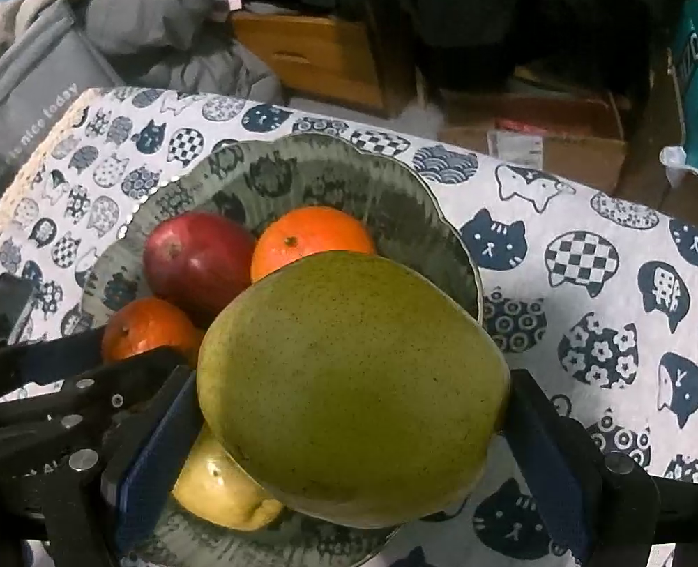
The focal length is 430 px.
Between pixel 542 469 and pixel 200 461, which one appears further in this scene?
pixel 200 461

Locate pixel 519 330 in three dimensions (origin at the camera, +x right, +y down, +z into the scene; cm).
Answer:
(8.4, 2.4, 19.9)

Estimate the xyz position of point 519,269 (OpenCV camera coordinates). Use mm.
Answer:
(91, -7, 217)

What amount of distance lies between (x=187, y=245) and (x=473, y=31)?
0.358 meters

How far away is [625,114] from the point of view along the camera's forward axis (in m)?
0.492

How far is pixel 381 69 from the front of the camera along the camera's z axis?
68.2cm

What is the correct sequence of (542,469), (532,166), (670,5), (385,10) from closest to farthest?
(542,469)
(670,5)
(532,166)
(385,10)

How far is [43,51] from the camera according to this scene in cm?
36.5

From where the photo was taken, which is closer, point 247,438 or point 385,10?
point 247,438

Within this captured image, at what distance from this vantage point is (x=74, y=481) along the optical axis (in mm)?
65

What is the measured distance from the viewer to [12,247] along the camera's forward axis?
351 mm

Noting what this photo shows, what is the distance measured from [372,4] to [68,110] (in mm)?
472

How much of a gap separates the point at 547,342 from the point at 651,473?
0.085 meters

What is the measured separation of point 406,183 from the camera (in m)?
0.250

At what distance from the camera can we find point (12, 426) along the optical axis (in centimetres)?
9.1

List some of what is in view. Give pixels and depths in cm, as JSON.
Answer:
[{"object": "big green fruit", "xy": [355, 389], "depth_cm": 9.1}, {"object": "grey-green scalloped plate", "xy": [300, 159], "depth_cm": 28.1}]

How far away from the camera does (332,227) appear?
0.689ft

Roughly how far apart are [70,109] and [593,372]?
0.574 meters
